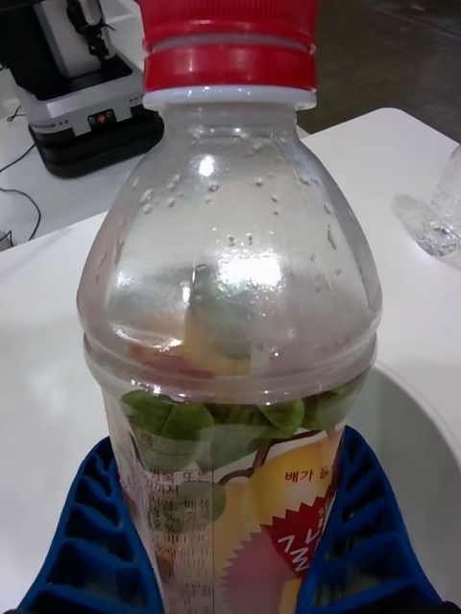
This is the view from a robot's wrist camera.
Question: What's the depth to the black electronic box at column 91, row 134? Round it. Spell it out.
Answer: Two hundred centimetres

Question: Between pixel column 400, row 467 and pixel column 413, row 317, which is further from where the shot was taken?
Answer: Pixel column 413, row 317

Question: Identify whichever of pixel column 388, row 70 and pixel column 48, row 66 lies farther from the camera.
Answer: Pixel column 388, row 70

Question: Figure out whether pixel column 31, row 468 or pixel column 144, row 112 is nearer the camera.
Answer: Pixel column 31, row 468

Question: Could you estimate how far pixel column 364, row 194 is from the camera? Round it. Spell it out.
Answer: Seventy centimetres

Question: What is the direct line distance between pixel column 364, row 194 and the black electronic box at column 91, row 134? Round it. Spell it out.
Answer: One hundred seventy-seven centimetres

Question: Using depth, how far is pixel column 48, row 66 from pixel column 144, row 112? Round it. Spell it out.
Answer: Forty-nine centimetres

